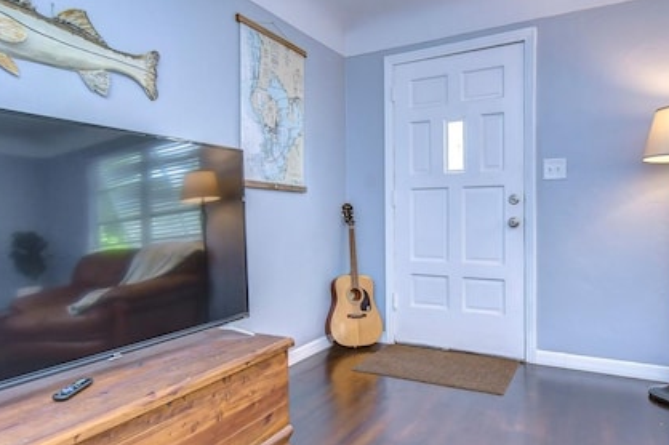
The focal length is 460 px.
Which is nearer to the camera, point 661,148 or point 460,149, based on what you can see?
point 661,148

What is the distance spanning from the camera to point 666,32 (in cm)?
242

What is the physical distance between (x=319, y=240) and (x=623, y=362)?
1.95m

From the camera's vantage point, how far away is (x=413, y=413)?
219 cm

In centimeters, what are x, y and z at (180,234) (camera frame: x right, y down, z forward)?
(-56, 4, 171)

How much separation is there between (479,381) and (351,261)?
118cm

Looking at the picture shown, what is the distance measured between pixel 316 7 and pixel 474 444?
267 cm

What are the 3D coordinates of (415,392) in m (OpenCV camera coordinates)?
(0.43, 0.88, 2.43)

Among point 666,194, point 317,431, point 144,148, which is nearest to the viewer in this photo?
point 144,148

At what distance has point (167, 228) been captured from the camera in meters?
1.66

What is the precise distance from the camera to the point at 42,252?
1.30 meters

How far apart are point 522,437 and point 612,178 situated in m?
1.56

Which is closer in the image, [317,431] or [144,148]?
[144,148]

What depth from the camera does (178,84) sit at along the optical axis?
2.12 meters

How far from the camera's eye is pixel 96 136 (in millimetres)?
1439

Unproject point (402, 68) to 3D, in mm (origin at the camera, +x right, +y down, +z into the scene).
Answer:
(489, -1103, 3205)

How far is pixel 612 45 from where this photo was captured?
8.41 feet

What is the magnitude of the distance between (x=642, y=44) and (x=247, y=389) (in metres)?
2.72

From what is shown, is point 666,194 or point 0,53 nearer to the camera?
point 0,53

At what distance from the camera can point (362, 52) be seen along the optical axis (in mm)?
3360

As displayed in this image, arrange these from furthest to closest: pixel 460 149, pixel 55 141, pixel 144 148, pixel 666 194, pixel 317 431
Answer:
pixel 460 149, pixel 666 194, pixel 317 431, pixel 144 148, pixel 55 141

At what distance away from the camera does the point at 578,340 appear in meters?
2.73

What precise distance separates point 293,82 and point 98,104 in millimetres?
1326
